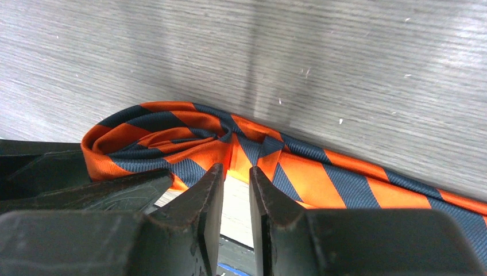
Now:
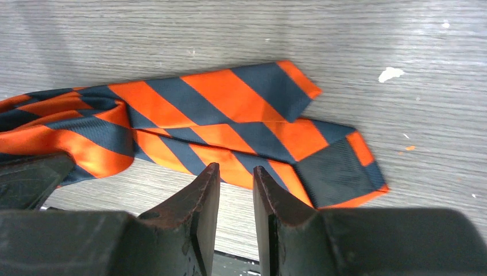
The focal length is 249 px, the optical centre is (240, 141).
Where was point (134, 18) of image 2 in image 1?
[245, 23]
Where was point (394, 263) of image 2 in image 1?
on the gripper
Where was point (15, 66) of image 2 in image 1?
[93, 49]
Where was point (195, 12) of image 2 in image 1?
[325, 30]
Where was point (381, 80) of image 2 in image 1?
out of view
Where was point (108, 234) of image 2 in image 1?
on the gripper
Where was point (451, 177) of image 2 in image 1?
out of view
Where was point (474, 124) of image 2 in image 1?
out of view
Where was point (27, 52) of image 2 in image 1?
[109, 37]
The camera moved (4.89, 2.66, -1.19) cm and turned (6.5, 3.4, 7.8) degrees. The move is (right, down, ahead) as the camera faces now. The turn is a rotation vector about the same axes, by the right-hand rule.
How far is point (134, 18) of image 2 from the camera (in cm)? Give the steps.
Same point in image 1: (245, 23)
Lens distortion: small
Without the rotation = (245, 23) rotated by (-6.5, -3.4, -7.8) degrees = (217, 57)
Parallax in x = 217 − 134 = 83 px
Pixels from centre = 217 − 240 = -23 px
Depth = (focal length × move right − pixels from centre × move ahead) ÷ parallax = (249 × 4.89 − (-23) × (-1.19)) ÷ 83 = (1217.61 − 27.37) ÷ 83 = 1190.24 ÷ 83 = 14.3 cm
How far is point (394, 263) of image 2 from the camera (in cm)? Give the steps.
Same point in image 1: it moves with the camera, so can't triangulate
Depth by eye ≈ 3.0 cm
